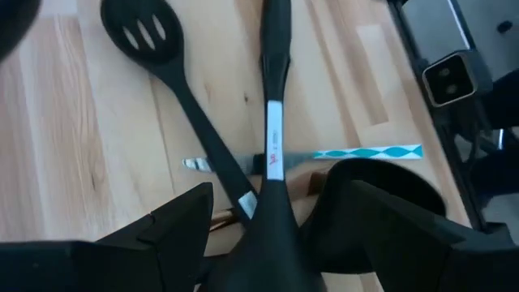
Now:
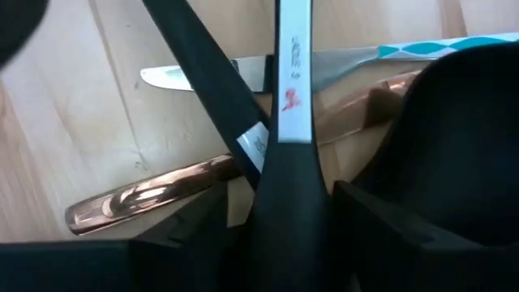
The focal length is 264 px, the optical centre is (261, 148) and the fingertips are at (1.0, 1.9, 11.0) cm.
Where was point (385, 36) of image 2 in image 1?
[316, 146]
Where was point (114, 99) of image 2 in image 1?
[166, 176]
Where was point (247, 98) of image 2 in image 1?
[243, 177]
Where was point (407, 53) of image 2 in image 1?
[327, 155]
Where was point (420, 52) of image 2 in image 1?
[334, 155]
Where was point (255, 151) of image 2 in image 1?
[248, 207]
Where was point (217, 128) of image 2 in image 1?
[226, 192]
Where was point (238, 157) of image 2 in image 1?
[237, 210]
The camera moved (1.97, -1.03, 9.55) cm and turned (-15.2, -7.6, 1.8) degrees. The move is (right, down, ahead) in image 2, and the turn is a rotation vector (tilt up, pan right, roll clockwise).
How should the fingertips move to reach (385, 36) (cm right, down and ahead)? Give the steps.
Same point in image 1: (316, 146)
Lens distortion: small, but the parallax is too slight for a reliable depth
Depth by eye ≈ 13.4 cm
Right of the camera ≈ 6.4 cm
Down from the camera ≈ -5.8 cm
Offset = (right, down, depth) − fingertips = (6.4, -5.8, 13.4) − (1.0, 1.9, 11.0) = (5.4, -7.7, 2.4) cm
Would the fingertips close on that exact spot? no
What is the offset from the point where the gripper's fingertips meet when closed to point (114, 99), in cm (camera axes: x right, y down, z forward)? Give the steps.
Same point in image 1: (166, 176)
Lens distortion: small
Without the rotation = (166, 176) rotated by (15.2, 7.6, -1.8) degrees = (204, 108)
Disparity in x = 204 − 114 = 90 px
Pixels from centre = 204 − 261 = -57 px
Depth = (focal length × move right − pixels from centre × move ahead) ÷ disparity = (264 × 1.97 − (-57) × 9.55) ÷ 90 = (520.08 − (-544.35)) ÷ 90 = 1064.43 ÷ 90 = 11.8 cm
Right of the camera = (x − centre x) × depth ÷ focal length = (114 − 261) × 11.8 ÷ 264 = -6.6 cm
Down from the camera = (y − centre y) × depth ÷ focal length = (99 − 148) × 11.8 ÷ 264 = -2.2 cm
Offset = (right, down, depth) − fingertips = (-6.6, -2.2, 11.8) − (1.0, 1.9, 11.0) = (-7.6, -4.1, 0.8) cm
Would the fingertips close on that exact spot? no
